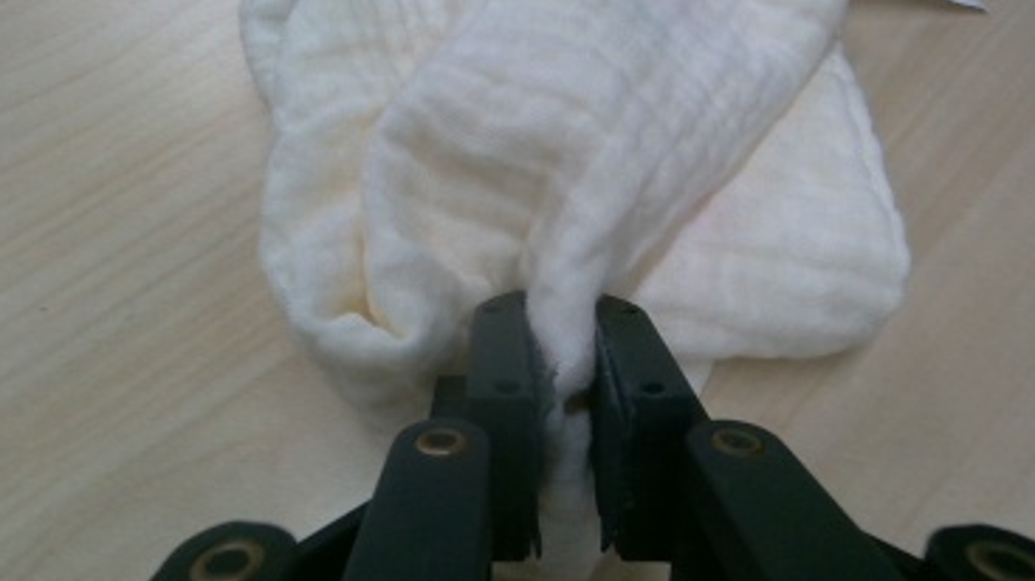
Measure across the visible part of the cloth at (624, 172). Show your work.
True span ≈ 12.8 cm
Endpoints: (262, 201), (878, 152)
Span in the image = √((878 − 262)² + (201 − 152)²) = 618 px
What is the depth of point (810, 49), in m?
0.140
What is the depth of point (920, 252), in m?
0.133
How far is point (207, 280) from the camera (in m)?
0.129
